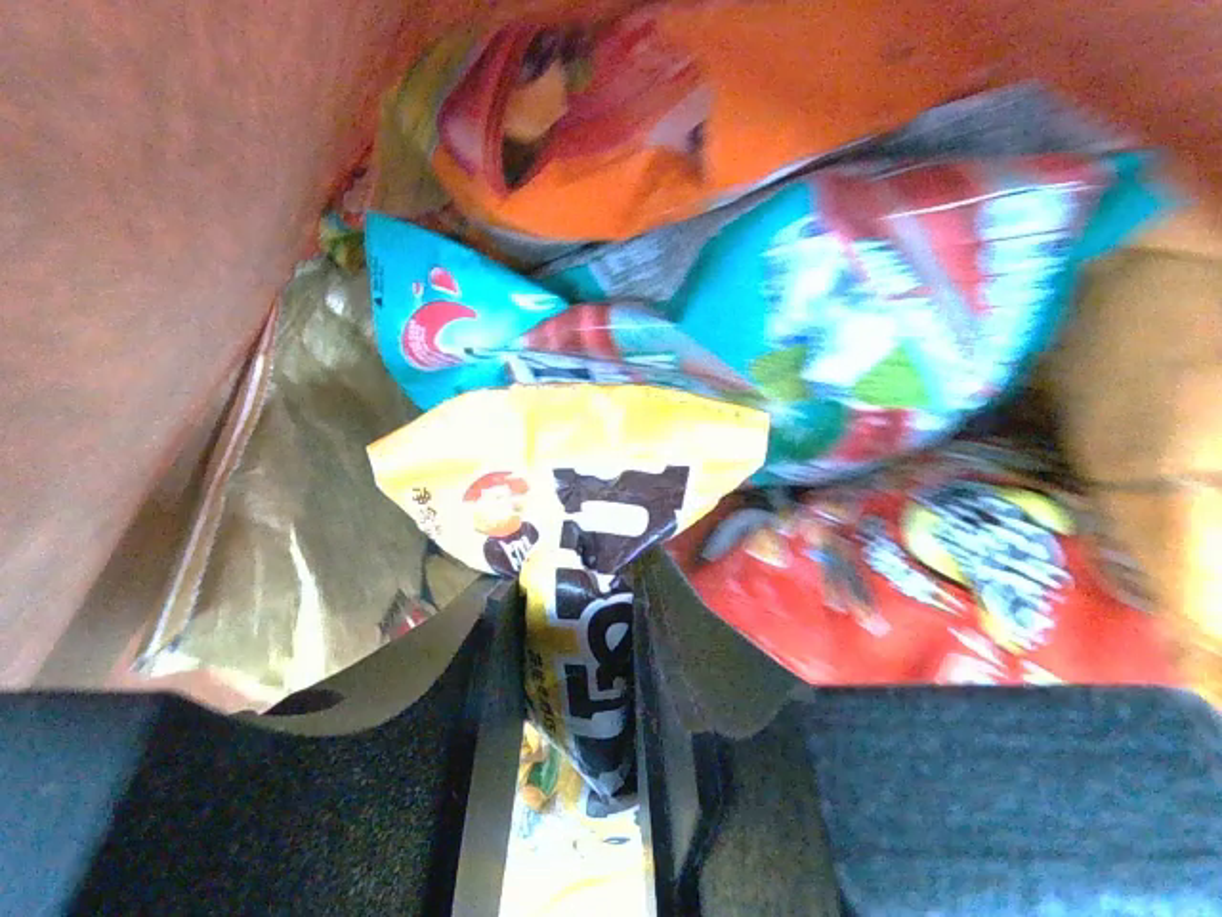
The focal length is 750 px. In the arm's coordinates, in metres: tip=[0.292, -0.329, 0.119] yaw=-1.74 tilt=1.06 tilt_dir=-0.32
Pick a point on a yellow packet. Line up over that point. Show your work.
Yellow packet: at (575, 490)
Going straight down, the gripper lands at: (581, 561)
Offset right in the image ≈ -0.009 m
Offset up in the image ≈ 0.010 m
Image right, in the arm's axes = (cos(yaw), sin(yaw)) = (cos(-1.74), sin(-1.74)) = (-0.168, -0.986)
Image up, in the arm's axes = (-sin(yaw), cos(yaw)) = (0.986, -0.168)
Move = offset right * image right + offset up * image up = -0.009 * (-0.168, -0.986) + 0.010 * (0.986, -0.168) = (0.011, 0.007) m
Target = tip + move = (0.292, -0.329) + (0.011, 0.007) = (0.303, -0.322) m
Distance to move = sqrt(0.011^2 + 0.007^2) = 0.013 m
Lined up before moving (within 0.02 m)? 0.013 < 0.02, so yes
